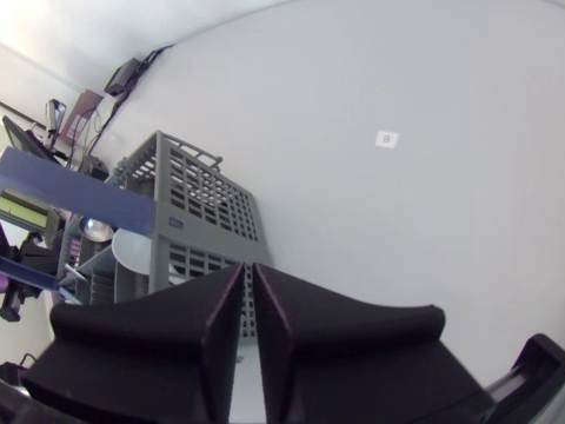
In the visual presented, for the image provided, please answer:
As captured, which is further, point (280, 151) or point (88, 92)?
point (88, 92)

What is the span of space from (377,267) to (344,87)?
0.574 feet

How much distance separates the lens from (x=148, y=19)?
53.8cm

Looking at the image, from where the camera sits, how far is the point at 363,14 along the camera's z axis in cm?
26.1

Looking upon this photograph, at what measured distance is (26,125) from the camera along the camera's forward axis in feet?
4.20

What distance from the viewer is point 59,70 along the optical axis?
50.83 inches

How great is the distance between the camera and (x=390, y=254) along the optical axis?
0.17m

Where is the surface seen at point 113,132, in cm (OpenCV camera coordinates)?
(-49.3, -23.2, 64.9)

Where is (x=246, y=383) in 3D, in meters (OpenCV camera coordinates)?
(-0.026, 0.148, 0.195)

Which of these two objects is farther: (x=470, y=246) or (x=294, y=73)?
(x=294, y=73)

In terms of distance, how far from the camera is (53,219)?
764 mm

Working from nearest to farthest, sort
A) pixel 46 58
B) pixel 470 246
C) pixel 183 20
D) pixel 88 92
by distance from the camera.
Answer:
pixel 470 246, pixel 183 20, pixel 46 58, pixel 88 92

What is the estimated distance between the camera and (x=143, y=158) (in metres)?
0.18

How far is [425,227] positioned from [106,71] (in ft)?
5.08

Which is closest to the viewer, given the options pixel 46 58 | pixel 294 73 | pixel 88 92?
pixel 294 73

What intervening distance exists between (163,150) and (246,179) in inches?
5.09

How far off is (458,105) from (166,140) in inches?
8.91

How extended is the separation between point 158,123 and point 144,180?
1.052ft

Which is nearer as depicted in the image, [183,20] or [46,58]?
[183,20]

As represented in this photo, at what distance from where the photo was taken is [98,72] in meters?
1.10

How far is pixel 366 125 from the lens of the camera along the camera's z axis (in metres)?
0.22

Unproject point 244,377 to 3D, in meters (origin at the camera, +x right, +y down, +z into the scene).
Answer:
(-0.029, 0.143, 0.198)

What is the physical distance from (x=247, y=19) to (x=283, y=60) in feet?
0.72
